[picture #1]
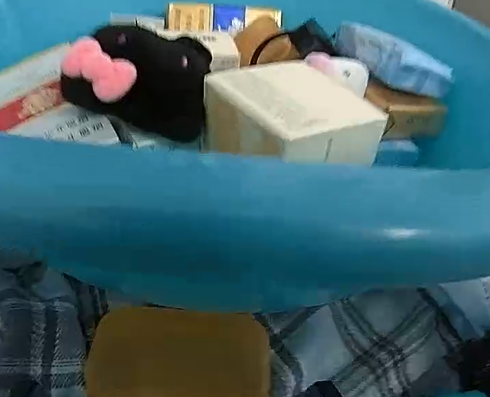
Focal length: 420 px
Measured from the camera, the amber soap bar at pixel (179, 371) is 123 mm away.
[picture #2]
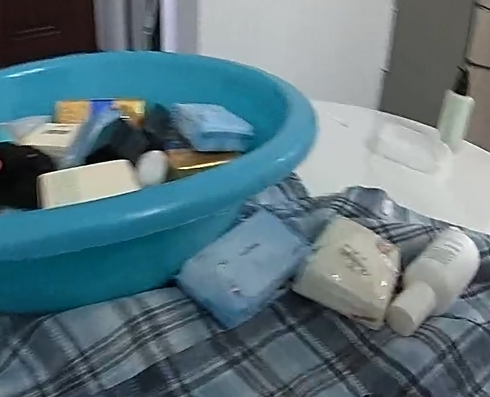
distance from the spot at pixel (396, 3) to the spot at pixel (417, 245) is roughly 1850 mm
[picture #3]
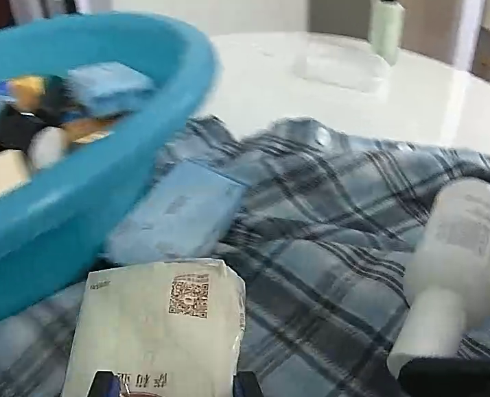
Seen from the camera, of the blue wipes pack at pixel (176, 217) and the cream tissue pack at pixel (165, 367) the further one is the blue wipes pack.
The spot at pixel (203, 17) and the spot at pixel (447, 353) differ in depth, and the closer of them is the spot at pixel (447, 353).
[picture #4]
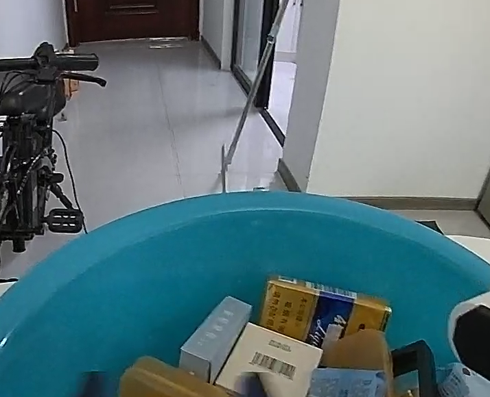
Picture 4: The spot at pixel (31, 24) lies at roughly 2214 mm from the camera.
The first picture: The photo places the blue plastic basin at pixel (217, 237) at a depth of 56 mm.
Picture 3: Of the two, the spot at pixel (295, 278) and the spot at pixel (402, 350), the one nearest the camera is the spot at pixel (402, 350).
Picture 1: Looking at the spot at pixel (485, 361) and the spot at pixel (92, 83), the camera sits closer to the spot at pixel (485, 361).
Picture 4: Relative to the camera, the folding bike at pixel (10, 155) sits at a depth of 973 mm.
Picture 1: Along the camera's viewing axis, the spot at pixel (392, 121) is 220 mm out.
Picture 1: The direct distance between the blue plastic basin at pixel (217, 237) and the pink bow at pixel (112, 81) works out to 132 mm.
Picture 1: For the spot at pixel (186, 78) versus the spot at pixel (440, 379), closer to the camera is the spot at pixel (440, 379).
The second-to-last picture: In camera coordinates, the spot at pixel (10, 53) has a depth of 335 mm.
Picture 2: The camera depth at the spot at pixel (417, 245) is 298 mm.
